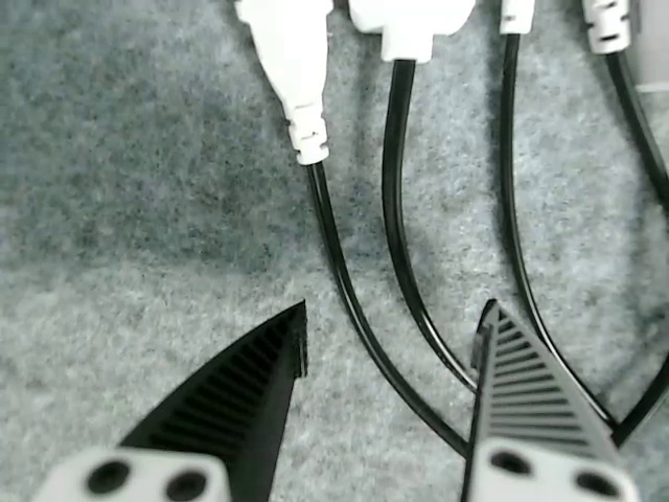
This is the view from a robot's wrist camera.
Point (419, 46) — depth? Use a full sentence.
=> Measured from the camera, point (419, 46) is 11.0 cm away.
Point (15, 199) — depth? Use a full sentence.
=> Measured from the camera, point (15, 199) is 12.8 cm away.
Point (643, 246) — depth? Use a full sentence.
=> Measured from the camera, point (643, 246) is 13.4 cm away.
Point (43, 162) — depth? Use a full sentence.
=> Measured from the camera, point (43, 162) is 12.6 cm away.
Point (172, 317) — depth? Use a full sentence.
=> Measured from the camera, point (172, 317) is 13.7 cm away.
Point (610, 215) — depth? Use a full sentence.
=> Measured from the camera, point (610, 215) is 13.2 cm away.
